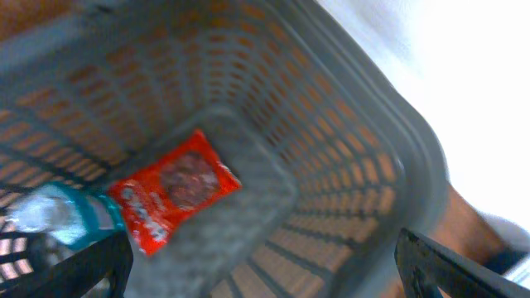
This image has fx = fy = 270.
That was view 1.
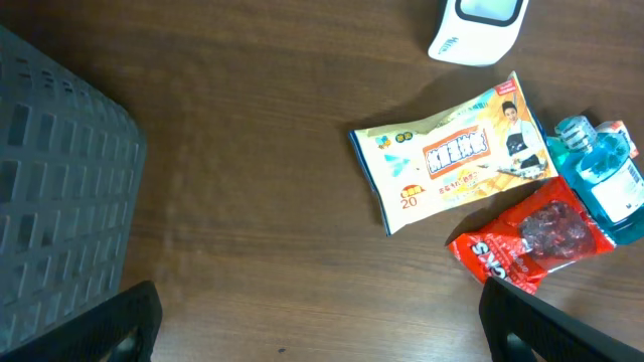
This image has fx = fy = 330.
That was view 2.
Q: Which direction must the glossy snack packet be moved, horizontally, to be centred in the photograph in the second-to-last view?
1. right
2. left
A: 1
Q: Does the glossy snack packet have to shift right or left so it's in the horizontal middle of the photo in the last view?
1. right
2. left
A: 2
